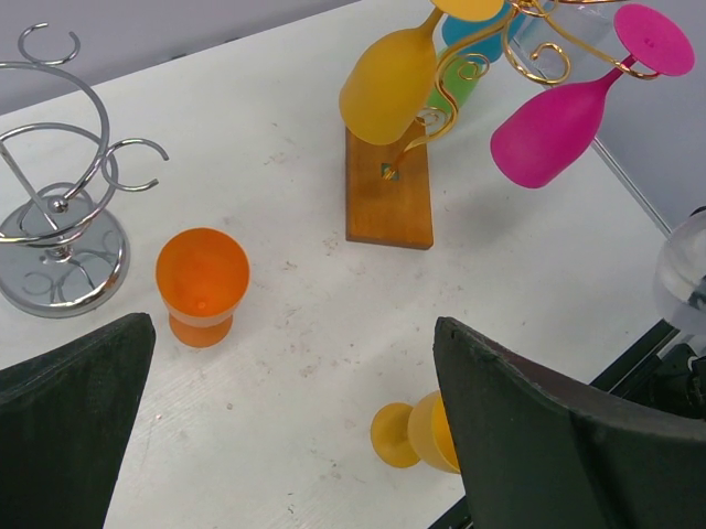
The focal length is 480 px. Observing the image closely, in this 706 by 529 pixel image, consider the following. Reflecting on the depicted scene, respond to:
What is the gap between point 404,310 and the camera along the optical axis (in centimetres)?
64.3

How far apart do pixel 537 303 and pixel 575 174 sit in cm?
25.5

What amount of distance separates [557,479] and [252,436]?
50.2 centimetres

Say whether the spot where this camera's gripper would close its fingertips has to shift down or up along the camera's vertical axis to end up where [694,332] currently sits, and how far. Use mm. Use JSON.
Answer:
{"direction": "down", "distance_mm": 27}

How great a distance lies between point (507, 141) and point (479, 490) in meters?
0.461

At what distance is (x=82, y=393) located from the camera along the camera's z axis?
0.097m

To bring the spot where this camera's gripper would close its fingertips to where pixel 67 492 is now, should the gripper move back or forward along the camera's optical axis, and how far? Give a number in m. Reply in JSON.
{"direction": "back", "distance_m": 0.056}

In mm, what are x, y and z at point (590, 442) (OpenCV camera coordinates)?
(33, 25, 69)

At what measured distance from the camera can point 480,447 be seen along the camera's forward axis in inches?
4.36

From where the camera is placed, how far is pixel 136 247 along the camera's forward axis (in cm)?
56.1

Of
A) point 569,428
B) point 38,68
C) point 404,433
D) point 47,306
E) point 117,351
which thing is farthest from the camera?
point 404,433

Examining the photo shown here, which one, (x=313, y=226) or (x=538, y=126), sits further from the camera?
(x=313, y=226)

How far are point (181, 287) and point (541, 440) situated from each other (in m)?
0.406

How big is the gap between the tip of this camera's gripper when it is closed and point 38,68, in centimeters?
35.4

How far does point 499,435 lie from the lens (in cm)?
10.0

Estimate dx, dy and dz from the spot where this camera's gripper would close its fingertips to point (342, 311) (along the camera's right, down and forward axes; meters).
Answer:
(0.004, 0.041, 0.467)

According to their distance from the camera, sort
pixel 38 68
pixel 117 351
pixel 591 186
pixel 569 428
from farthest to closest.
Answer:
pixel 591 186
pixel 38 68
pixel 117 351
pixel 569 428

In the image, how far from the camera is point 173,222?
586mm

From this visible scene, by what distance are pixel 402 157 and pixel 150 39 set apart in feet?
1.237

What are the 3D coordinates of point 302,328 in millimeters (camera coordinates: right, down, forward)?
(-64, 80, 591)

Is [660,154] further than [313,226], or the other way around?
[660,154]

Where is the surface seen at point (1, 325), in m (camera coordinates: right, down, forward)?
(-0.385, 0.067, 0.484)

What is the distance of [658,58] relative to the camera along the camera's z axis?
0.402 metres

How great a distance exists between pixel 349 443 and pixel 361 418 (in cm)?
3.3

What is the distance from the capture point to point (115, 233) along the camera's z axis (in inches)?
21.41

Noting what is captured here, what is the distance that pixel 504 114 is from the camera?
826 mm

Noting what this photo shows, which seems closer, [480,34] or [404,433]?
[480,34]
